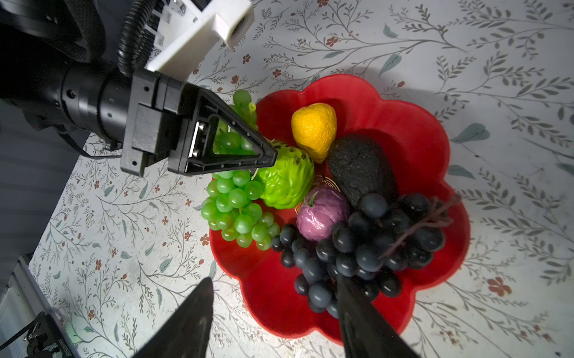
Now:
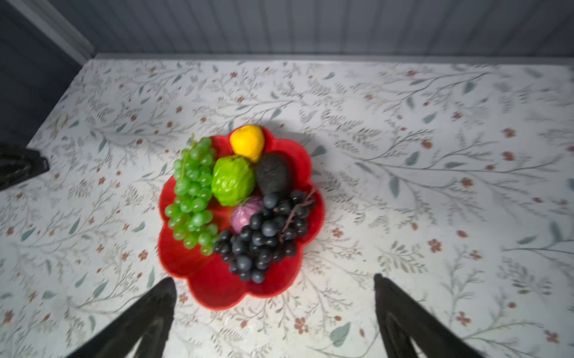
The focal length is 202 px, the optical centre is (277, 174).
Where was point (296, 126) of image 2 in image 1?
[428, 85]
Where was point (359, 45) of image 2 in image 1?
out of view
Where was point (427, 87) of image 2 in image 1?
out of view
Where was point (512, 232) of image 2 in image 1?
out of view
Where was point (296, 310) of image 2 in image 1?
out of view
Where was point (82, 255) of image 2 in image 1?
[150, 223]
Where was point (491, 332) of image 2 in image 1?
out of view
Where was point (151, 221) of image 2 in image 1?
hidden
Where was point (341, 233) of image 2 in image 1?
[506, 289]
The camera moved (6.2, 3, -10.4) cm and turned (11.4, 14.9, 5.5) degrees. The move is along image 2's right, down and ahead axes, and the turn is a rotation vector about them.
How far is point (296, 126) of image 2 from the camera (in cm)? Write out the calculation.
Same point in image 1: (428, 85)
Lens distortion: small
With the camera's turn undone = (428, 85) rotated by (-11.4, -14.9, -5.5) degrees = (346, 129)
Parallax in x = 346 - 296 = 50 px
Pixels from centre = 346 - 277 = 69 px
Depth = (focal length * move right - pixels from centre * move ahead) / parallax = (202 * 6.2 - 69 * (-10.4)) / 50 = (1252.4 - (-717.6)) / 50 = 1970 / 50 = 39.4 cm
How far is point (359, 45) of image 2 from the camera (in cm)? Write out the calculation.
Same point in image 1: out of view, so can't triangulate
Estimated depth ≈ 43.1 cm
